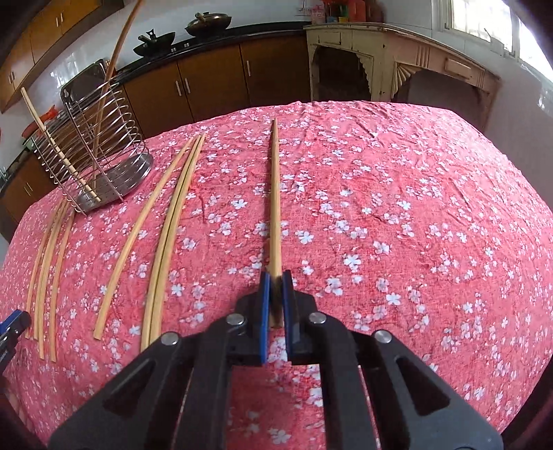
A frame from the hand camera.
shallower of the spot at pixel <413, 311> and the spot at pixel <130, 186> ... the spot at pixel <413, 311>
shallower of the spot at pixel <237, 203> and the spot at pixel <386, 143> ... the spot at pixel <237, 203>
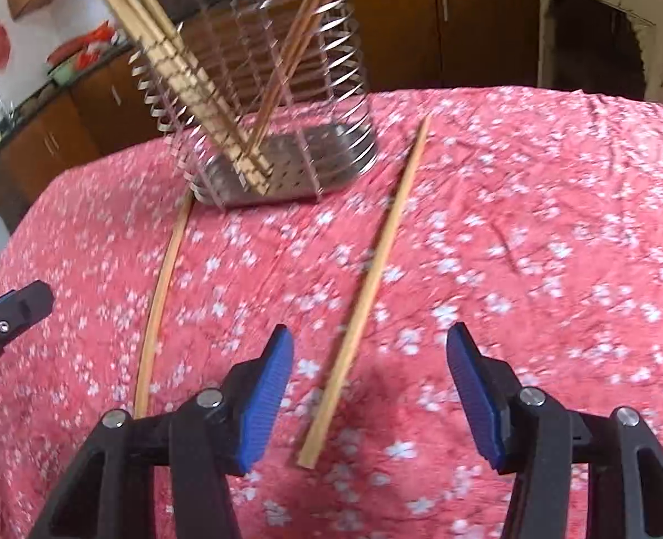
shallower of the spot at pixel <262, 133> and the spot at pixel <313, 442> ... the spot at pixel <313, 442>
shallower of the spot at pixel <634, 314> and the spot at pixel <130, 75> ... the spot at pixel <634, 314>
